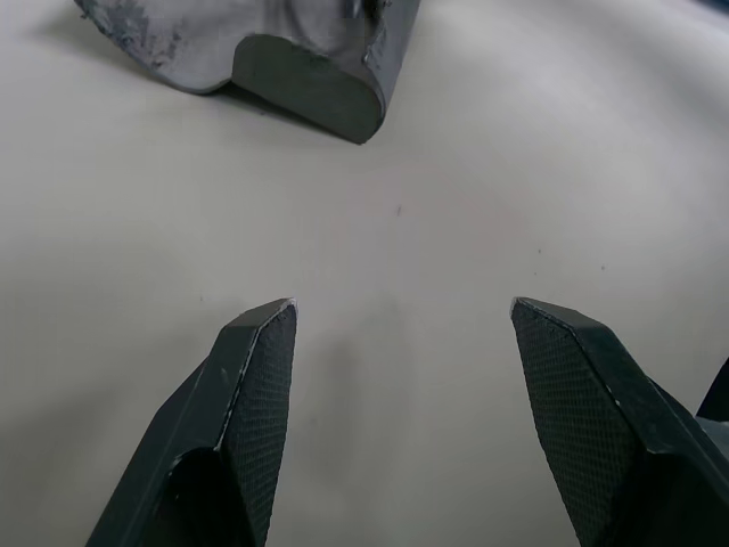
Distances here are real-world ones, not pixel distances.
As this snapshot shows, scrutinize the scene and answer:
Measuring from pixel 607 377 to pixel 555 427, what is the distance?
0.020 meters

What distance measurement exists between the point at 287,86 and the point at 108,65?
0.252 ft

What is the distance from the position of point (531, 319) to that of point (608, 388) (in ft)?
0.102

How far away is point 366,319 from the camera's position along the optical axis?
15.3cm

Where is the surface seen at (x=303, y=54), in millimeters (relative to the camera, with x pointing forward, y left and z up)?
(159, 22, 79)

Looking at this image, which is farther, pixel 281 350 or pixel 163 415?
pixel 281 350

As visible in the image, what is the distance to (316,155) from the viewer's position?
0.629ft

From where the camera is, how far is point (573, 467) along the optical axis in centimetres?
7.3

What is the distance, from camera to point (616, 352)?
0.230 ft

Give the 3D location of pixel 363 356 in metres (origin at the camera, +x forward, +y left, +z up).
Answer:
(0.145, 0.000, -0.026)

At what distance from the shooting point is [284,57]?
0.163 meters

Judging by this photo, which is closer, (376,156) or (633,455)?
(633,455)

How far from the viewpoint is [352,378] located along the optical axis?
13.9 centimetres

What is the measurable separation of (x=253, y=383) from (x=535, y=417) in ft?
0.192

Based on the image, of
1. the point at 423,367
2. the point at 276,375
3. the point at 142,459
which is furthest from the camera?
the point at 423,367

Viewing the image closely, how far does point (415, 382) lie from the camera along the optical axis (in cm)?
14.2

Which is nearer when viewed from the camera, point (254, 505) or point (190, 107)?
point (254, 505)

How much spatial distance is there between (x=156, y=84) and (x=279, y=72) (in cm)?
5.7

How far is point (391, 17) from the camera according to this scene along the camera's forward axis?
0.174m

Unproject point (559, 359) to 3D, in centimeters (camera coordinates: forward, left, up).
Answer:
(8.0, -3.5, -1.5)

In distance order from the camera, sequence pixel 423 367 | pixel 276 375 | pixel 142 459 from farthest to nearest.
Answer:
pixel 423 367 → pixel 276 375 → pixel 142 459

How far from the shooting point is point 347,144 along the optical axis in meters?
0.198
